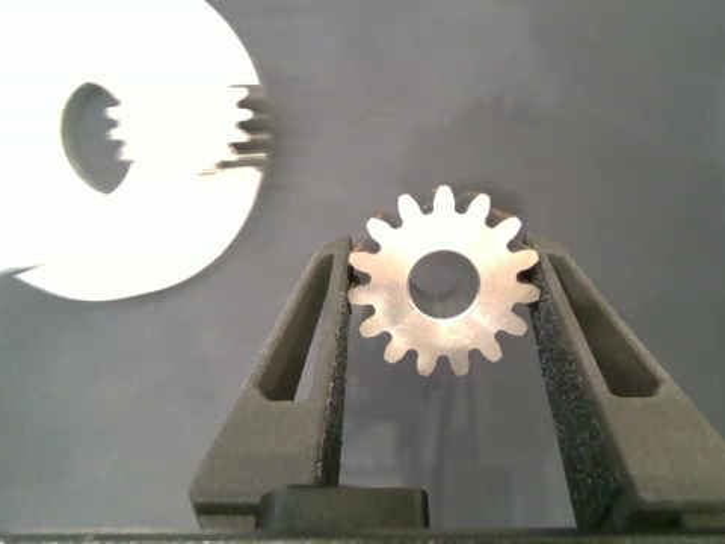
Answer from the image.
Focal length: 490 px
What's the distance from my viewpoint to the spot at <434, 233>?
approx. 10.4 cm

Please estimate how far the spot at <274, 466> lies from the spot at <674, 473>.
approx. 5.4 cm

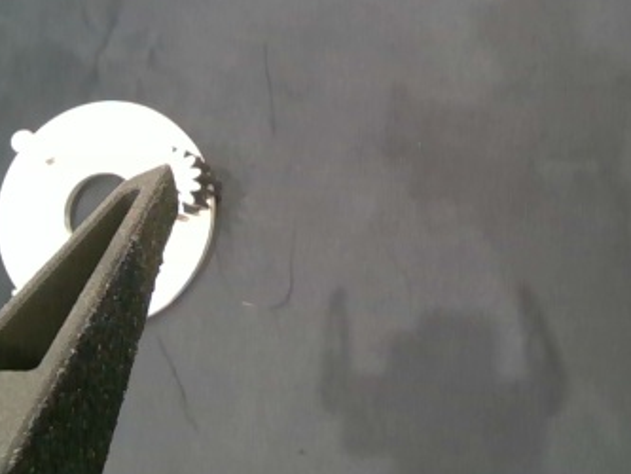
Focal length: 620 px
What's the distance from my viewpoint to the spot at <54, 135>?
approx. 39.6 cm

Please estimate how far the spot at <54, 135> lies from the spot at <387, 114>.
approx. 21.0 cm

